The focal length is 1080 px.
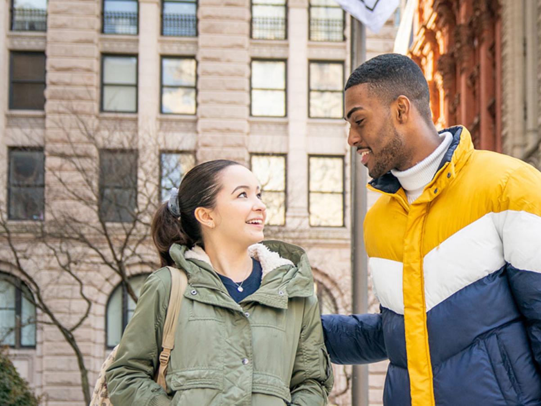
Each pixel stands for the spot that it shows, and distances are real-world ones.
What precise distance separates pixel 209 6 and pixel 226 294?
33.9m

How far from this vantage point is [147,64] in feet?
125

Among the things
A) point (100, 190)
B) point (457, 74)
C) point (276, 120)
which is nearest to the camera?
point (100, 190)

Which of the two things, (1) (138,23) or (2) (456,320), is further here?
(1) (138,23)

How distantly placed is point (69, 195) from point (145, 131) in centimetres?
319

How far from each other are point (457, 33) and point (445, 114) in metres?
7.34

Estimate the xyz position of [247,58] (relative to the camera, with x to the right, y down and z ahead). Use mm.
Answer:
(-815, -5078, 37978)

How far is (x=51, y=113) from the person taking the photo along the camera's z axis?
37.1 metres

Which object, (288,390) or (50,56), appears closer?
(288,390)

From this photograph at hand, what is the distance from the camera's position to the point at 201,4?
125 ft

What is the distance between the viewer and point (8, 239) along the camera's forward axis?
31221mm

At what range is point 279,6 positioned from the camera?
38.8 meters

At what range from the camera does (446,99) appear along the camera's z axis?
65524 mm

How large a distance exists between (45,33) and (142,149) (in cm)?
802

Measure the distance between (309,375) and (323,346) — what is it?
181 millimetres

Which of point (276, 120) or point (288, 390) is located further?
point (276, 120)

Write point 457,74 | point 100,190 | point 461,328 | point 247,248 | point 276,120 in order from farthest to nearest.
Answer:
point 457,74, point 276,120, point 100,190, point 247,248, point 461,328

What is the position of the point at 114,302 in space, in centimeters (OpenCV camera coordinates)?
(-524, 334, 3648)

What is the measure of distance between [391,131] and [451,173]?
1.07ft

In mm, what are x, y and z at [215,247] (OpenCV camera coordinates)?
(-273, 224, 5393)

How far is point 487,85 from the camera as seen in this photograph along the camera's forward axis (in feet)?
179

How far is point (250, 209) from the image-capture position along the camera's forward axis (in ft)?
17.5

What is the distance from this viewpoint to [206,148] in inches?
1464
